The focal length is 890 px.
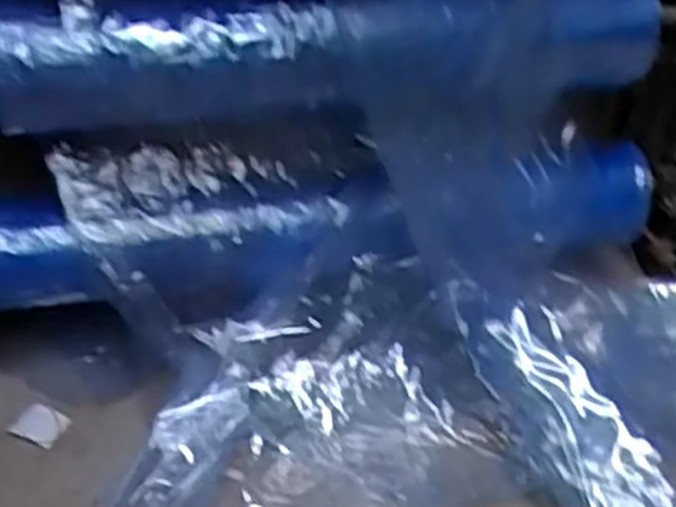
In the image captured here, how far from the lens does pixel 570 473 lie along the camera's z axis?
1682mm

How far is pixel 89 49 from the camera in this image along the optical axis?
1.49 m

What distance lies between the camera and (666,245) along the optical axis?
7.384 ft

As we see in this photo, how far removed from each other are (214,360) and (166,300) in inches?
7.42

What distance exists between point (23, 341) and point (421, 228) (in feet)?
2.83

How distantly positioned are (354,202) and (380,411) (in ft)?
1.42

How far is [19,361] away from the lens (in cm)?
184.1

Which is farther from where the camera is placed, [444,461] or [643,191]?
[643,191]

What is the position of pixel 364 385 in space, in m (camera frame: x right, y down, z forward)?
(0.055, 0.275, 1.827)

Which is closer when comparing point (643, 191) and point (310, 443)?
point (310, 443)

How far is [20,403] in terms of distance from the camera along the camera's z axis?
173.2 centimetres

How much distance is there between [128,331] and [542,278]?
916 mm

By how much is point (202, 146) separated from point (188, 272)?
25.1 centimetres

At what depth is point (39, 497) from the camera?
1584 mm

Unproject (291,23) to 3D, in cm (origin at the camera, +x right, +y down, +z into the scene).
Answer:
(-8.3, -40.3, 161.2)

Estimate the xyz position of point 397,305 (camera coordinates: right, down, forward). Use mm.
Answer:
(124, 111, 1865)

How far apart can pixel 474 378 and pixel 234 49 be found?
0.79m

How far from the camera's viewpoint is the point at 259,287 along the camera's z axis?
1807 millimetres

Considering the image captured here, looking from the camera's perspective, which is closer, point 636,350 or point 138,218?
point 138,218

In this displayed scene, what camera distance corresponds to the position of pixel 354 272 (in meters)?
1.80

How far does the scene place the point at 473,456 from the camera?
69.61 inches
